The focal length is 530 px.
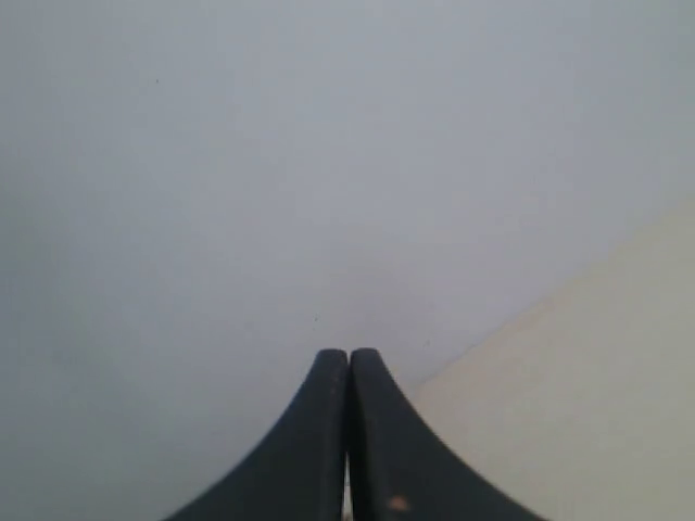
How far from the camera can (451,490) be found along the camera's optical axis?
6.7 centimetres

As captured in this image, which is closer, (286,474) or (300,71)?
(286,474)

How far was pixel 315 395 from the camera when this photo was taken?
9.4cm

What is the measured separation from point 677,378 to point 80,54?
591 millimetres

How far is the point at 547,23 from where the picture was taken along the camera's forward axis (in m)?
0.551

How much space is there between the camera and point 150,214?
56.3cm

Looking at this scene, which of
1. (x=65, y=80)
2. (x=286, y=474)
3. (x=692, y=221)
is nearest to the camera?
(x=286, y=474)

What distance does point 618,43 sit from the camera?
1.857ft

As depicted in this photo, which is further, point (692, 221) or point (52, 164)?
point (692, 221)

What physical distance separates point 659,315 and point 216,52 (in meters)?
0.489

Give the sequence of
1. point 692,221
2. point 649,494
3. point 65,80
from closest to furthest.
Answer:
point 649,494 → point 65,80 → point 692,221

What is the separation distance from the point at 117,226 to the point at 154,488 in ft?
1.102

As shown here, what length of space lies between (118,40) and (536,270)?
51.0 cm

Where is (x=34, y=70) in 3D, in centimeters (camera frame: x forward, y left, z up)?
(50.9, 29.3, 16.0)

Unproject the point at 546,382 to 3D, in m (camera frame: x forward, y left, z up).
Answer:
(0.536, -0.200, -0.142)

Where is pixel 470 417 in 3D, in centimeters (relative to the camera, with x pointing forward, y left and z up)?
(57.9, -13.5, -19.1)

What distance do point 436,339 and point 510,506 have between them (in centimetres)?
60.1

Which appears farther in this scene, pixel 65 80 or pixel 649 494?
pixel 65 80

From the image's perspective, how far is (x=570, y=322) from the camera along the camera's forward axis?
0.597m

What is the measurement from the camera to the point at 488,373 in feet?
2.051

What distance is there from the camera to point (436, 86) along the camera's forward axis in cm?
55.8

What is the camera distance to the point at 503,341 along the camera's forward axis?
663 millimetres
